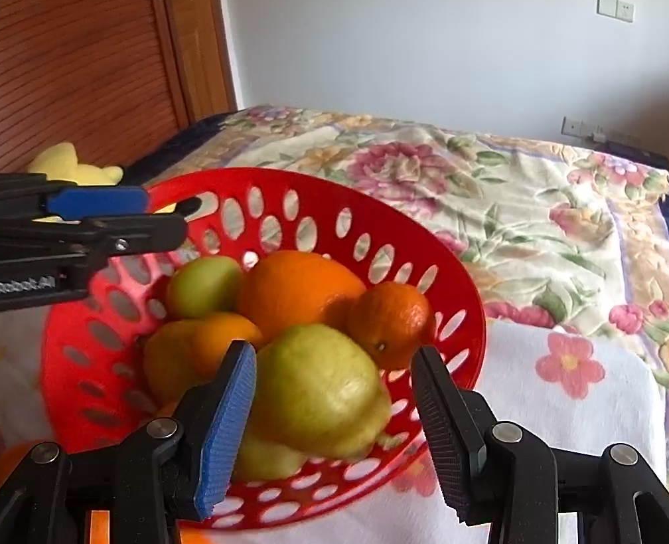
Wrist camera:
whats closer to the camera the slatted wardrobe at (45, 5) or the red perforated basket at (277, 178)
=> The red perforated basket
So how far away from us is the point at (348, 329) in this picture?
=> About 8.1 in
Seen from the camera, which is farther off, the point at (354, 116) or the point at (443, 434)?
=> The point at (354, 116)
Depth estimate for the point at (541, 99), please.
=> About 61.1 in
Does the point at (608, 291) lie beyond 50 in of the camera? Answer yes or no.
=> No
